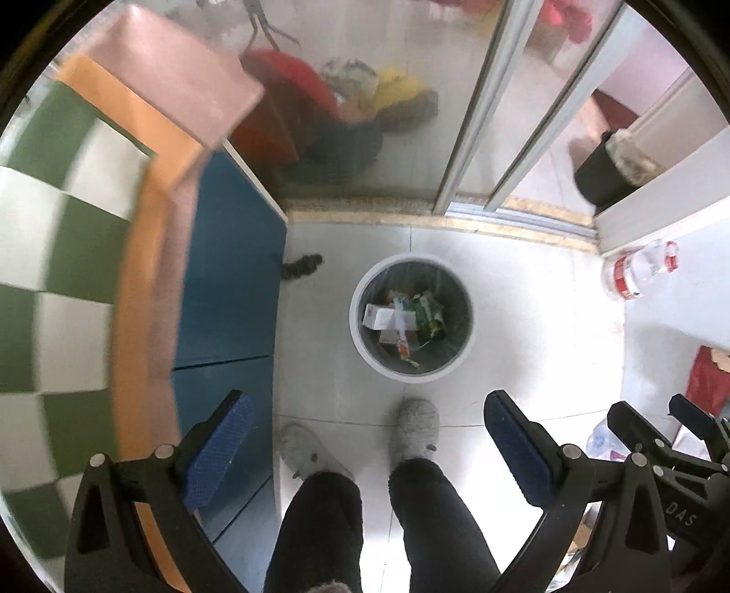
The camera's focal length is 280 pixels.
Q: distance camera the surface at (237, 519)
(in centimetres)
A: 41.7 centimetres
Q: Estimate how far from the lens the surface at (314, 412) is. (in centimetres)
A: 76.7 centimetres
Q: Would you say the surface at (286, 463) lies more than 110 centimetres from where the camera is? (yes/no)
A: no
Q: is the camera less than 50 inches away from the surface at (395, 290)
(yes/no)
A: yes
